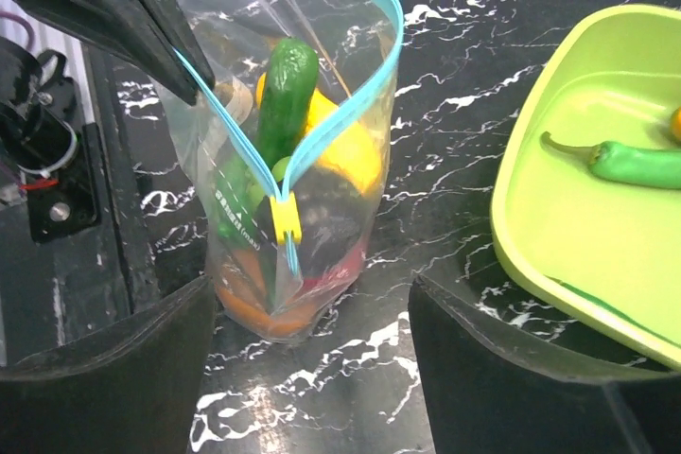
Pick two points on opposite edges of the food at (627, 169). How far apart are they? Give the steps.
True size: about 3.1 cm
Opposite edges: (626, 182), (631, 146)
Apparent size = sqrt((631 - 626)^2 + (182 - 146)^2) = 36 px
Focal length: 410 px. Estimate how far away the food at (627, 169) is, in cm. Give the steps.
Distance from the camera = focal length * true size / apparent size = 410 * 3.1 / 36 = 35.3 cm
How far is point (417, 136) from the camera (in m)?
0.411
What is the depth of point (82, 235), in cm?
41.0
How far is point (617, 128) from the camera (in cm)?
39.0
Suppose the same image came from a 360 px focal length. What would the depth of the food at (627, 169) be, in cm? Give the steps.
Distance from the camera = focal length * true size / apparent size = 360 * 3.1 / 36 = 31.0 cm
